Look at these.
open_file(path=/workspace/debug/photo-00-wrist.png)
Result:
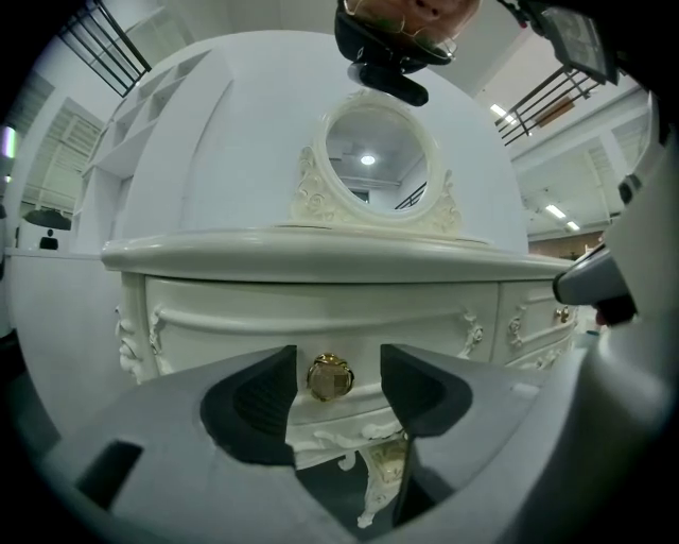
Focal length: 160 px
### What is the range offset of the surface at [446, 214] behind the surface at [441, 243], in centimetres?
43.7 cm

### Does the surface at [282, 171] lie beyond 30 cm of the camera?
yes

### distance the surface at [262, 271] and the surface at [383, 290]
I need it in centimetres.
8.6 cm

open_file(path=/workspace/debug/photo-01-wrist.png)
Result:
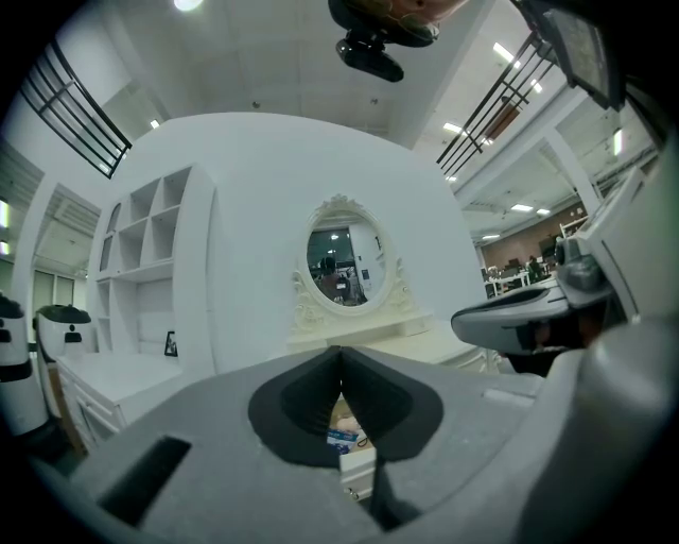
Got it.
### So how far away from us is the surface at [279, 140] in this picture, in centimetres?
106.8 cm

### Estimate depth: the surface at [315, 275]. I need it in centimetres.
88.1 cm

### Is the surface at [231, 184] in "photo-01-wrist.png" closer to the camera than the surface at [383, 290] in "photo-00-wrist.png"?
no

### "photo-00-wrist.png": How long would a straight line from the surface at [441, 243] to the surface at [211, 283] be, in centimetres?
18.2 cm

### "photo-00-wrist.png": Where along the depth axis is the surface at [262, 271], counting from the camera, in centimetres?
10.0 cm

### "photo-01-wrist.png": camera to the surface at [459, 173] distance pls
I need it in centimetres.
288.6 cm

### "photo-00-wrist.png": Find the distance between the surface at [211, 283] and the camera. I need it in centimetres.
9.8 cm

